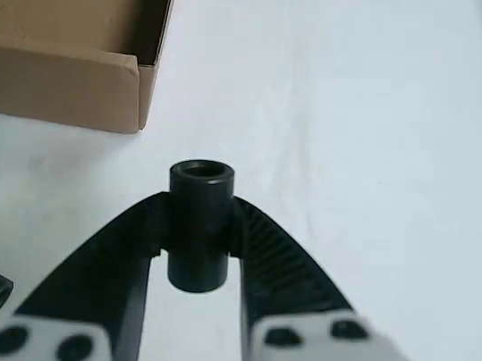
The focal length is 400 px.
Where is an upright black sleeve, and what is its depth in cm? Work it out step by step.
Location: (202, 222)
Opposite edges: (196, 293), (205, 160)
Size in pixels = √((205 - 196)² + (293 - 160)²) = 133 px
Actual size ≈ 4.4 cm
Depth = focal length × actual size / size in pixels = 400 × 4.4 / 133 = 13.2 cm
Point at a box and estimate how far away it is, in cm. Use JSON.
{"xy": [54, 79], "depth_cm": 18.4}
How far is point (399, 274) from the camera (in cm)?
22.4
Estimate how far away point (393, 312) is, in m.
0.214
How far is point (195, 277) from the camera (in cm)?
13.2
